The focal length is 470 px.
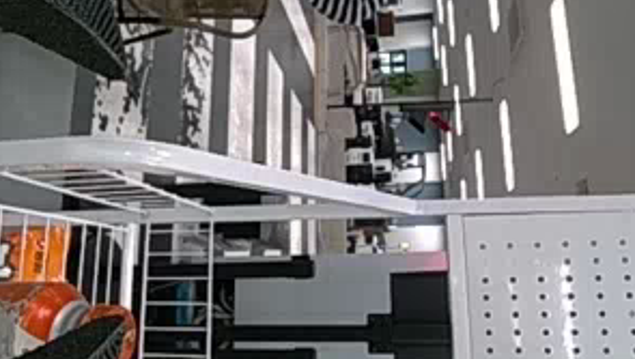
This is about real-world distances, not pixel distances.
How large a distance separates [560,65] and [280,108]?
265.1 centimetres

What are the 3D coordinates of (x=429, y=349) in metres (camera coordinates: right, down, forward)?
(0.324, 0.494, 1.335)

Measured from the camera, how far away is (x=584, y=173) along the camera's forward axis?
3721 millimetres

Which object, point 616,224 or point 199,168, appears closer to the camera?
point 199,168

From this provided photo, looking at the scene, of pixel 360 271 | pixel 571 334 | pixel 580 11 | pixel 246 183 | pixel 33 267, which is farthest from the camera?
pixel 580 11

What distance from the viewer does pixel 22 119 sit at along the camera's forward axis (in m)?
1.557

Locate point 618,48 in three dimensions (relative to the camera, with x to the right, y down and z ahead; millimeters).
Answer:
(2057, -896, 3210)

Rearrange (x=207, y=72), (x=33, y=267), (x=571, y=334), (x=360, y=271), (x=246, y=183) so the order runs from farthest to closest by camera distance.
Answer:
(x=207, y=72) → (x=360, y=271) → (x=33, y=267) → (x=571, y=334) → (x=246, y=183)

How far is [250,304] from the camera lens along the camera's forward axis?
2020 millimetres

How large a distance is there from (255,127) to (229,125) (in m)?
0.632

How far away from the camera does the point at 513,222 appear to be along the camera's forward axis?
17.53 inches

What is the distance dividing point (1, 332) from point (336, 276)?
1.794m

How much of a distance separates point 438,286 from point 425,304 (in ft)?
0.210

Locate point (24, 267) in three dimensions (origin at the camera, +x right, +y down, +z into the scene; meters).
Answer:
(-0.317, 0.096, 0.495)

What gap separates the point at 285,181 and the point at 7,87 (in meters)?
1.555

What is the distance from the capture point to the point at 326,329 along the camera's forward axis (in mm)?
1330

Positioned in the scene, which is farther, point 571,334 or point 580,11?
point 580,11

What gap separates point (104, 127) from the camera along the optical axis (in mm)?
1960

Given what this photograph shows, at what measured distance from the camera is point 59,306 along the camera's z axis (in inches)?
10.35

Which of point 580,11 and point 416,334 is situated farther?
point 580,11

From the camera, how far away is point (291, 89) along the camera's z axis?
217.12 inches

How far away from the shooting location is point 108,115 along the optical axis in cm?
199.4

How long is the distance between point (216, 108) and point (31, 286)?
3019 millimetres
